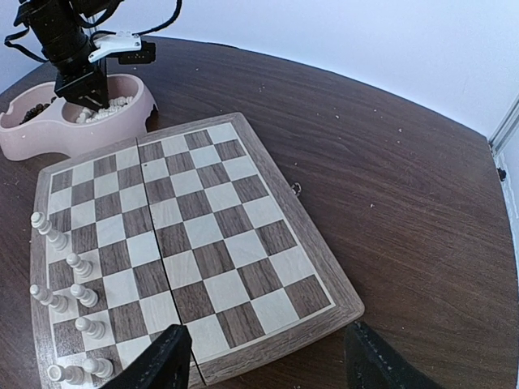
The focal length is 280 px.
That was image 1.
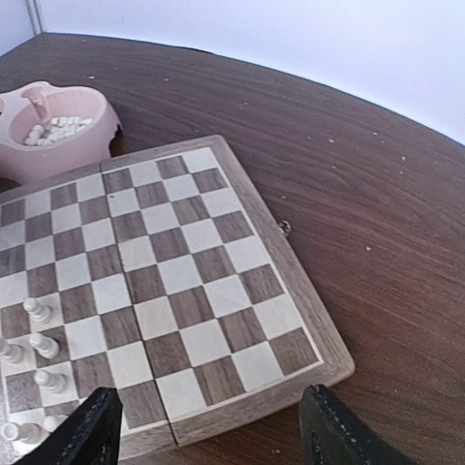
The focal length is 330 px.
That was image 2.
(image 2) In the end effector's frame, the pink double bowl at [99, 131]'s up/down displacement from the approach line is 2 inches up.
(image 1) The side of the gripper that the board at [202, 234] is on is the left.
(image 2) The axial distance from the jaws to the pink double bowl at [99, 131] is 12 inches.
